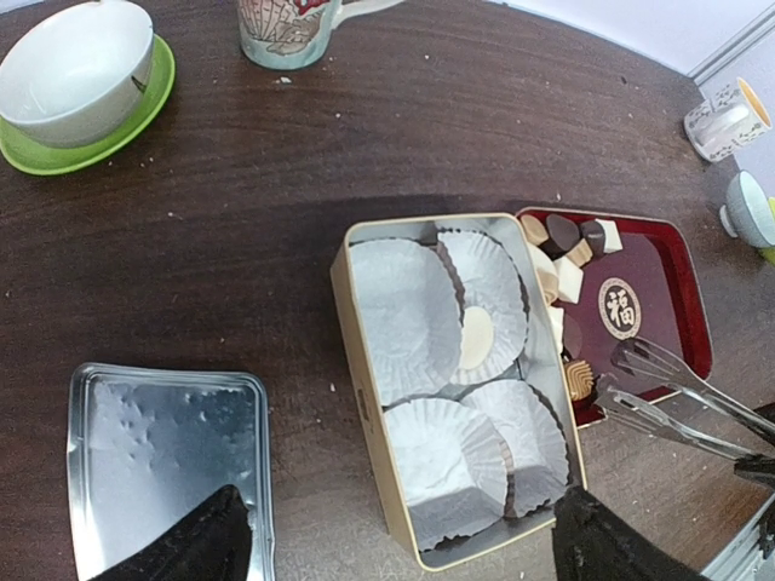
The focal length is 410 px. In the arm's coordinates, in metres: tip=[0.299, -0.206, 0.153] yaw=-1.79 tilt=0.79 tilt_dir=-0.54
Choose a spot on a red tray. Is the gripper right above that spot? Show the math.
Red tray: pixel (655, 265)
Where the gripper would land: (329, 466)
Offset right in the image ≈ 0.310 m
Offset up in the image ≈ 0.168 m
Image right, in the arm's axes = (cos(yaw), sin(yaw)) = (cos(-1.79), sin(-1.79)) = (-0.217, -0.976)
Image up, in the arm's axes = (-sin(yaw), cos(yaw)) = (0.976, -0.217)
Move = offset right × image right + offset up × image up = 0.310 × (-0.217, -0.976) + 0.168 × (0.976, -0.217) = (0.097, -0.339) m
Goal = tip + move = (0.299, -0.206) + (0.097, -0.339) = (0.396, -0.545) m
Distance to move = √(0.097² + (-0.339)²) = 0.353 m
Lined up (within 0.02 m)? 0.353 ≥ 0.02, so no
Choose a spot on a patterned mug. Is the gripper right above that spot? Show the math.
Patterned mug: pixel (283, 33)
Where the gripper would land: (329, 466)
Offset right in the image ≈ -0.063 m
Offset up in the image ≈ 0.285 m
Image right, in the arm's axes = (cos(yaw), sin(yaw)) = (cos(-1.79), sin(-1.79)) = (-0.217, -0.976)
Image up, in the arm's axes = (-sin(yaw), cos(yaw)) = (0.976, -0.217)
Move = offset right × image right + offset up × image up = -0.063 × (-0.217, -0.976) + 0.285 × (0.976, -0.217) = (0.292, 0.000) m
Goal = tip + move = (0.299, -0.206) + (0.292, 0.000) = (0.591, -0.206) m
Distance to move = √(0.292² + 0.000²) = 0.292 m
Lined up (within 0.02 m)? 0.292 ≥ 0.02, so no
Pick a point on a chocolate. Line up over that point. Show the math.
Chocolate: pixel (563, 233)
Where the gripper would land: (329, 466)
Offset right in the image ≈ 0.169 m
Offset up in the image ≈ 0.167 m
Image right, in the arm's axes = (cos(yaw), sin(yaw)) = (cos(-1.79), sin(-1.79)) = (-0.217, -0.976)
Image up, in the arm's axes = (-sin(yaw), cos(yaw)) = (0.976, -0.217)
Move = offset right × image right + offset up × image up = 0.169 × (-0.217, -0.976) + 0.167 × (0.976, -0.217) = (0.126, -0.201) m
Goal = tip + move = (0.299, -0.206) + (0.126, -0.201) = (0.425, -0.407) m
Distance to move = √(0.126² + (-0.201)²) = 0.237 m
Lined up before moving (within 0.02 m)? 0.237 ≥ 0.02, so no
